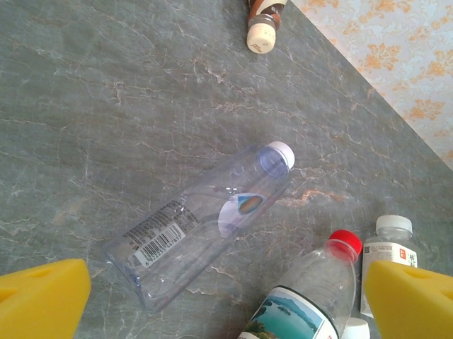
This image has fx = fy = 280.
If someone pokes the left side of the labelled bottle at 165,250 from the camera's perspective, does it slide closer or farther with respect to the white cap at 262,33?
closer
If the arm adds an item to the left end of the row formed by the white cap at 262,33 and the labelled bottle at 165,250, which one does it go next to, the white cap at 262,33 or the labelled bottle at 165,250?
the labelled bottle
